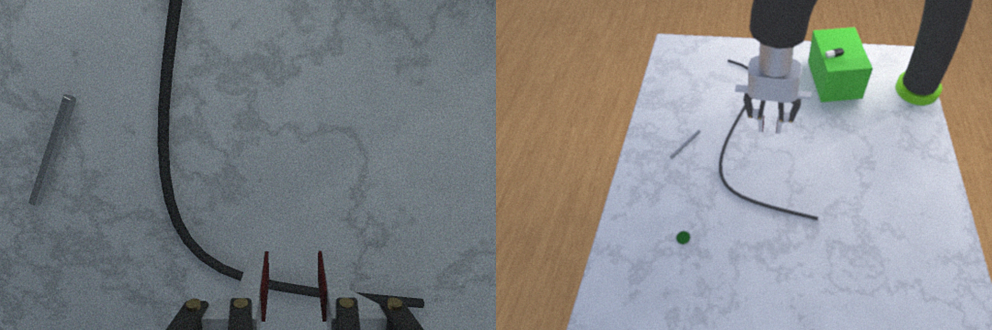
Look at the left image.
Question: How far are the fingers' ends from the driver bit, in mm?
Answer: approx. 180 mm

